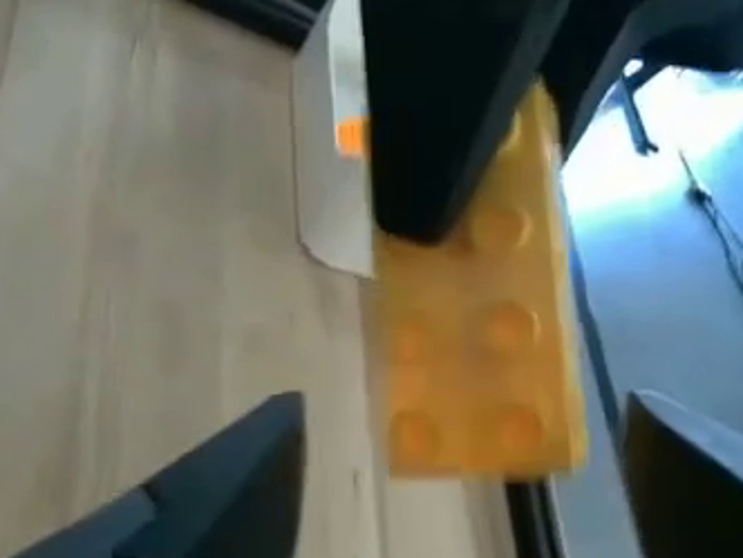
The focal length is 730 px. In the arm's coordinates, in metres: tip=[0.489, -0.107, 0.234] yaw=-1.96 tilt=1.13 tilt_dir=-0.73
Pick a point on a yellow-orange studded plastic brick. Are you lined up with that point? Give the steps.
Yellow-orange studded plastic brick: pixel (475, 386)
Going straight down, the gripper lands at: (472, 421)
Offset right in the picture ≈ -0.004 m
Offset up in the picture ≈ 0.003 m
Picture right, in the arm's axes = (cos(yaw), sin(yaw)) = (cos(-1.96), sin(-1.96)) = (-0.379, -0.925)
Picture up, in the arm's axes = (-sin(yaw), cos(yaw)) = (0.925, -0.379)
Move = offset right * picture right + offset up * picture up = -0.004 * (-0.379, -0.925) + 0.003 * (0.925, -0.379) = (0.004, 0.003) m
Goal = tip + move = (0.489, -0.107) + (0.004, 0.003) = (0.493, -0.104) m
Distance to move = sqrt(0.004^2 + 0.003^2) = 0.005 m
Lined up (within 0.02 m)? 0.005 < 0.02, so yes
